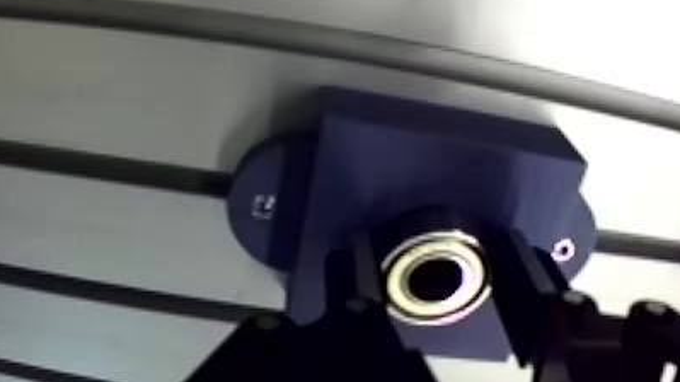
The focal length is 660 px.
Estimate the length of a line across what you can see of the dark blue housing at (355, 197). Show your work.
Physical span: about 10.6 cm
Edge pixels: (229, 218), (584, 161)
Apparent span = sqrt((584 - 229)^2 + (218 - 161)^2) = 360 px
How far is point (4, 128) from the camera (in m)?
0.191
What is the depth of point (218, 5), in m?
0.174
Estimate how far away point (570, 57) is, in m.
0.182
